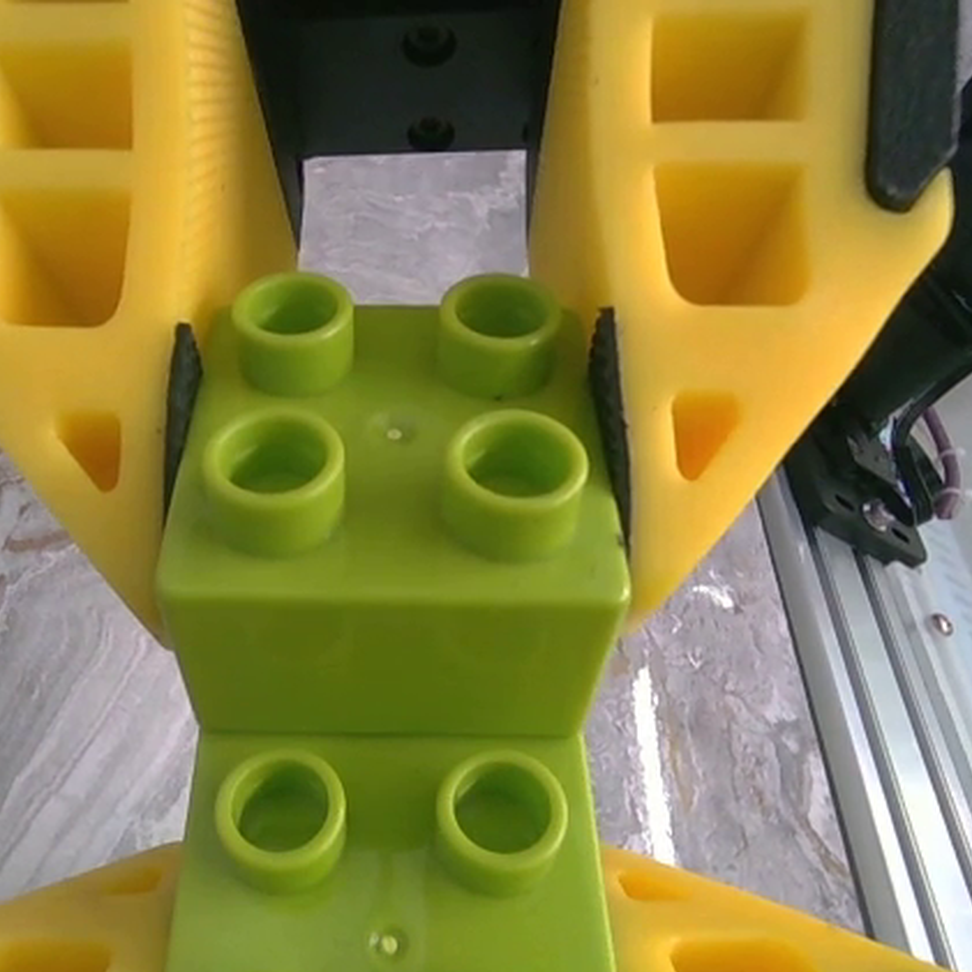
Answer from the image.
Q1. Does the width of the yellow-green two-by-two brick at (x=393, y=555) exceed 5 centimetres?
A1. no

